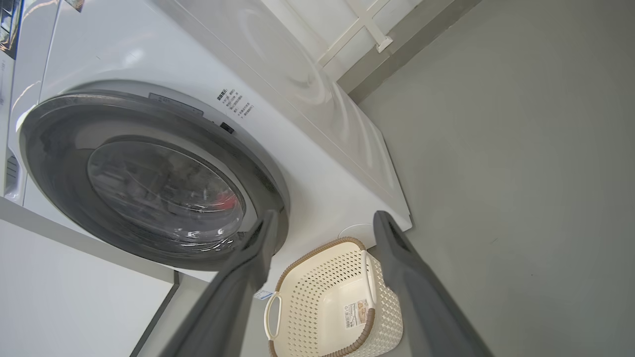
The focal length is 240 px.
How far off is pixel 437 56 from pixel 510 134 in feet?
1.823

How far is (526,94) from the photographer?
577 millimetres

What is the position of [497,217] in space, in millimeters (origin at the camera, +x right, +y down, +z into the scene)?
(371, 38, 490)

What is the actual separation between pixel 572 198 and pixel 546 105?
249mm

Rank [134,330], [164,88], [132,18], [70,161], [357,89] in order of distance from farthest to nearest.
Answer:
[134,330], [357,89], [70,161], [164,88], [132,18]

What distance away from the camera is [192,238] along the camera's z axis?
62.7cm

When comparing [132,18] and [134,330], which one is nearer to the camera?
[132,18]

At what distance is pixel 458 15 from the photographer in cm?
94.4

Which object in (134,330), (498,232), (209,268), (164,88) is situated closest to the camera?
(164,88)

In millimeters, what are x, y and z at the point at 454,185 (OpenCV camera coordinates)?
(341, -35, 601)

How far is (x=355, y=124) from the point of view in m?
0.693

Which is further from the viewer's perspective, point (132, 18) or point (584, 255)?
point (584, 255)

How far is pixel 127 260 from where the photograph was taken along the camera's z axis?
1694mm

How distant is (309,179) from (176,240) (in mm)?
398

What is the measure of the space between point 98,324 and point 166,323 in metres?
0.527

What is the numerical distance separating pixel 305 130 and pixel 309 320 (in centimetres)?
52.0

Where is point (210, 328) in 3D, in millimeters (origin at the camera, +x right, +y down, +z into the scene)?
(-27, 33, 61)

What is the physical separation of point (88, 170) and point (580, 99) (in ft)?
3.278

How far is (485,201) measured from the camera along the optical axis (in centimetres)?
52.5

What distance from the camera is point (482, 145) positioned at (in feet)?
1.965

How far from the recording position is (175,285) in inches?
72.05

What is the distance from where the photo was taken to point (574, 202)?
40.7 cm
